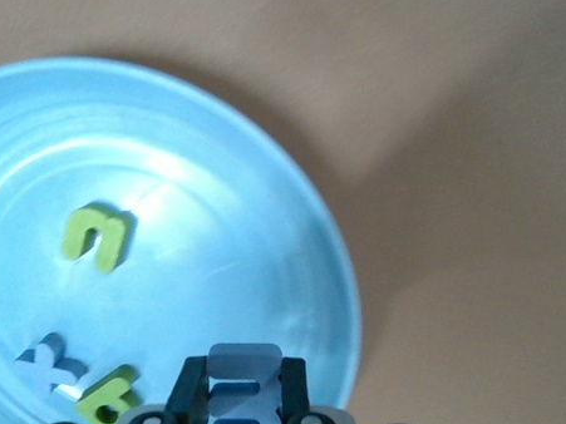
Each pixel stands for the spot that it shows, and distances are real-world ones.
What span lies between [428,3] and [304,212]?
8.5 centimetres

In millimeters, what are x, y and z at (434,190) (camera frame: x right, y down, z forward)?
(58, -8, 188)

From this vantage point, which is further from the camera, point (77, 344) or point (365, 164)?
point (77, 344)

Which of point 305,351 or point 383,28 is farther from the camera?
point 305,351

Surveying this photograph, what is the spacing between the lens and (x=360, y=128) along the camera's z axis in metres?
0.184

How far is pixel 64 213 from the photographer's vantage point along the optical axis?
0.197 m

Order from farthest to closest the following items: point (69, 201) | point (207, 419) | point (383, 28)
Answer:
point (69, 201) → point (383, 28) → point (207, 419)

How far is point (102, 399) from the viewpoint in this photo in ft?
0.695

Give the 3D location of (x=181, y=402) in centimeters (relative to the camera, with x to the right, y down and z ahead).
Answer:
(-2.7, 5.1, 13.0)

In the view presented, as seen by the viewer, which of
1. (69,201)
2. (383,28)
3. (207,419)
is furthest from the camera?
(69,201)

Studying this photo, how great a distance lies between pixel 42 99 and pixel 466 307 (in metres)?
0.184

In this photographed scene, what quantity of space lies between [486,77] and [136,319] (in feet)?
0.555

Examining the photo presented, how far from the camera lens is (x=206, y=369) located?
0.153 meters

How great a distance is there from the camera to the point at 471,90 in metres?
0.178

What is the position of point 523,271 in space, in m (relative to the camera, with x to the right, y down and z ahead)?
(0.096, 0.024, 0.195)

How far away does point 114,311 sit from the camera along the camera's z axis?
0.682ft

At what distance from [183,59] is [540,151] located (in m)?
0.137

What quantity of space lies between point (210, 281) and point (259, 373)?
6.1 cm

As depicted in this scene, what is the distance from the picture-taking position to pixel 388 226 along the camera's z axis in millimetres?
194

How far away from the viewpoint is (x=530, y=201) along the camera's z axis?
18.7 centimetres

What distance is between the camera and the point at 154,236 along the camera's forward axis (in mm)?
197

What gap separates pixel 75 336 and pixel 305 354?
0.335 ft

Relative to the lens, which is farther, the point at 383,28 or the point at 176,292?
the point at 176,292
